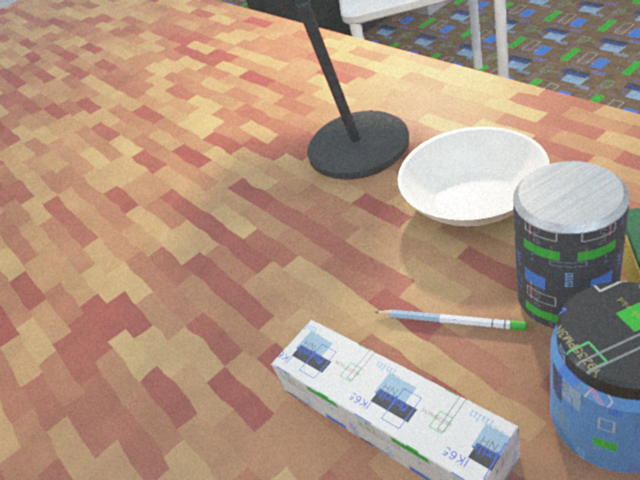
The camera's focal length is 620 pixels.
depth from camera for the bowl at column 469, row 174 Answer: 62.2 cm
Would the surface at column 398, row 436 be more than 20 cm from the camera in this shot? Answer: Yes
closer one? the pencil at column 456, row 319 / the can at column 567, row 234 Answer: The can
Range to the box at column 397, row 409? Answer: 41.2 cm
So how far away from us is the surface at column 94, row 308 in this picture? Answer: 62.0 cm
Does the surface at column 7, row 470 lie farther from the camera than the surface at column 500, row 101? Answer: No
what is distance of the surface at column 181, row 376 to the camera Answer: 52.8 cm
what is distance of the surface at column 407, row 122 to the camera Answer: 72.3 cm
